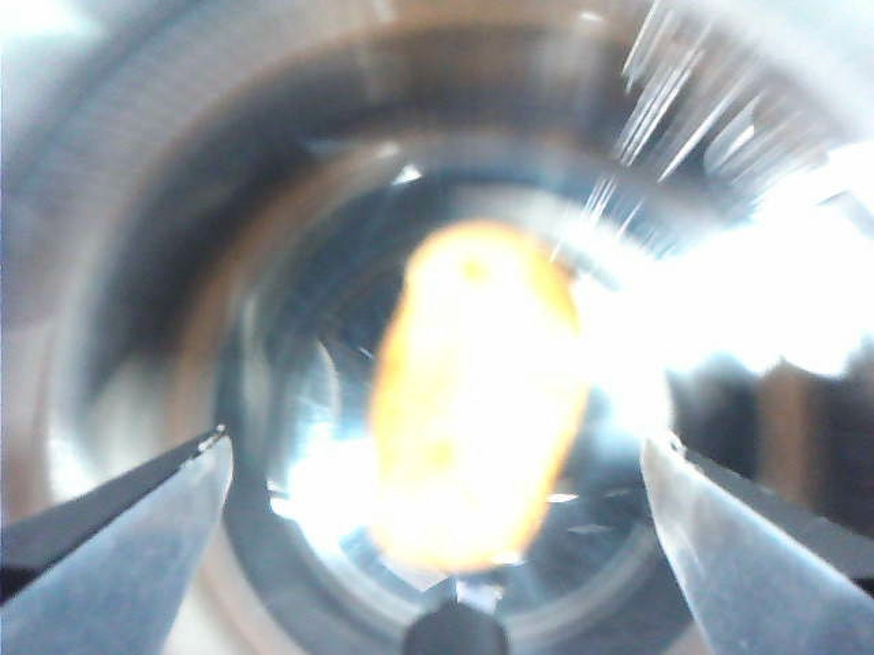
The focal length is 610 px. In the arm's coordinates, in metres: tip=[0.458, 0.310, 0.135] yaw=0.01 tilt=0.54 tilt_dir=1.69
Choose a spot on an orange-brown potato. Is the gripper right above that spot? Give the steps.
Orange-brown potato: pixel (471, 411)
Spot straight below the gripper: (451, 441)
Gap right in the image ≈ 0.005 m
Gap up in the image ≈ 0.007 m
Image right, in the arm's axes = (cos(yaw), sin(yaw)) = (cos(0.01), sin(0.01)) = (1.000, 0.010)
Image up, in the arm's axes = (-sin(yaw), cos(yaw)) = (-0.010, 1.000)
Move = gap right × image right + gap up × image up = 0.005 × (1.000, 0.010) + 0.007 × (-0.010, 1.000) = (0.005, 0.007) m
Goal = tip + move = (0.458, 0.310) + (0.005, 0.007) = (0.463, 0.317) m
Length of the move = √(0.005² + 0.007²) = 0.009 m
Lined up (within 0.02 m)? 0.009 < 0.02, so yes
